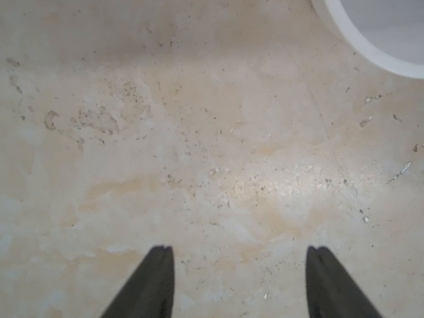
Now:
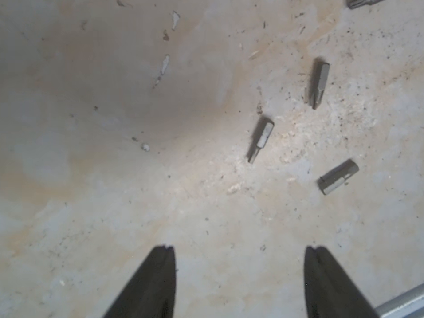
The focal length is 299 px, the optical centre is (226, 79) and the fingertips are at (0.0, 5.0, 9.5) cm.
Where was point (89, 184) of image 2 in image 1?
[315, 231]
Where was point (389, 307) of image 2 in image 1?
out of view
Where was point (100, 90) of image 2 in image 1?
[353, 170]
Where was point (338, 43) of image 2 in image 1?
out of view
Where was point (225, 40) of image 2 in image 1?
out of view
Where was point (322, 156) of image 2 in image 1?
out of view
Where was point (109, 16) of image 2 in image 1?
[384, 123]
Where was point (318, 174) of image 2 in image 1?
out of view
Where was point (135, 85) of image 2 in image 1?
[378, 174]
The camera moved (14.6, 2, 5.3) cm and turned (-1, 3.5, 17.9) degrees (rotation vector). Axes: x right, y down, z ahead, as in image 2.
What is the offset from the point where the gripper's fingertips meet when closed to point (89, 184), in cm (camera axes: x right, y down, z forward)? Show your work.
In image 1: (315, 231)
Lens distortion: small
Corrected for the turn = (315, 231) rotated by (1, -3.5, -17.9) degrees = (335, 191)
Shift in x = 335 − 89 = 246 px
Pixels from centre = 335 − 226 = 109 px
Depth = (focal length × move right − pixels from centre × move ahead) / shift = (299 × 14.6 − 109 × 5.3) / 246 = (4365.4 − 577.7) / 246 = 3787.7 / 246 = 15.4 cm
Right of the camera ≈ -7.1 cm
Down from the camera ≈ 5.1 cm
Offset = (right, down, depth) − fingertips = (-7.1, 5.1, 15.4) − (0.0, 5.0, 9.5) = (-7.1, 0.1, 5.9) cm
Would the fingertips close on that exact spot? no
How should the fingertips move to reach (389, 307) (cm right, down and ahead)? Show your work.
In image 1: out of view, so can't triangulate
Depth by eye ≈ 19.3 cm
Right of the camera ≈ 10.5 cm
Down from the camera ≈ 13.8 cm
Offset = (right, down, depth) − fingertips = (10.5, 13.8, 19.3) − (0.0, 5.0, 9.5) = (10.5, 8.8, 9.8) cm
Would the fingertips close on that exact spot? no
